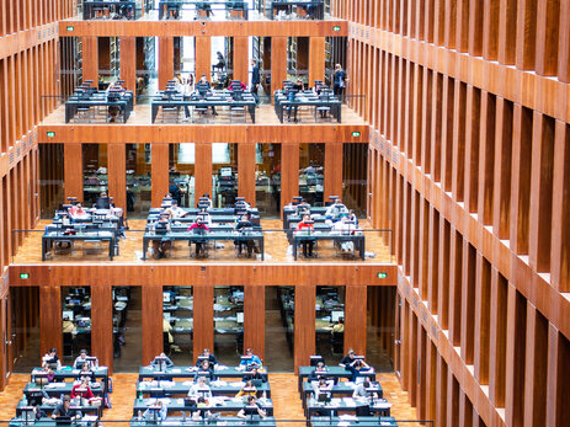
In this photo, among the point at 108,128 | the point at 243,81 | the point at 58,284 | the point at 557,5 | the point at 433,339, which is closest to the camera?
the point at 557,5

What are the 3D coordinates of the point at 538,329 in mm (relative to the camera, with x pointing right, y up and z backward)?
(3935, -1802, -18210)

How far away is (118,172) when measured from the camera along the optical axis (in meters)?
38.0

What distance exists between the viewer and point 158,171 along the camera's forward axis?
38075mm

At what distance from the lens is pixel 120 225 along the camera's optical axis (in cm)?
3229

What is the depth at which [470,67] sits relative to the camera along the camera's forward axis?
22.4m

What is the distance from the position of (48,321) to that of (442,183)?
12.5 m

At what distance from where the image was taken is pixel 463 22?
23479 mm

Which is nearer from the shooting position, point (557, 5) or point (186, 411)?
point (557, 5)

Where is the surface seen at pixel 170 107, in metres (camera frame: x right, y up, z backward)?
(-3.69, 3.41, -37.01)

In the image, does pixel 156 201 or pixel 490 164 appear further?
pixel 156 201

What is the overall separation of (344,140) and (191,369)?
11.3 meters

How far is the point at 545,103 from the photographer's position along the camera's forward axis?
17.7m

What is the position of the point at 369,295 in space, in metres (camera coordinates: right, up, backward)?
(2.38, -2.32, -32.58)

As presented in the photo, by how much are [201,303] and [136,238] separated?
271 cm

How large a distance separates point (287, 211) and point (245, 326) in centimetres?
464

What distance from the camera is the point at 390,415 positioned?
89.6 ft

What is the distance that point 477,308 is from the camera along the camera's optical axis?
2179 cm

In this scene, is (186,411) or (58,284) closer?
(186,411)

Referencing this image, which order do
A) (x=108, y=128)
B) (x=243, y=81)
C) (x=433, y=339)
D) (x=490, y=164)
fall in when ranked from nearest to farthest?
1. (x=490, y=164)
2. (x=433, y=339)
3. (x=108, y=128)
4. (x=243, y=81)

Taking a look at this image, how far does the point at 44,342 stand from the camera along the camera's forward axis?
31942mm

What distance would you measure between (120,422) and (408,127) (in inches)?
410

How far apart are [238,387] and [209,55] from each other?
65.0 ft
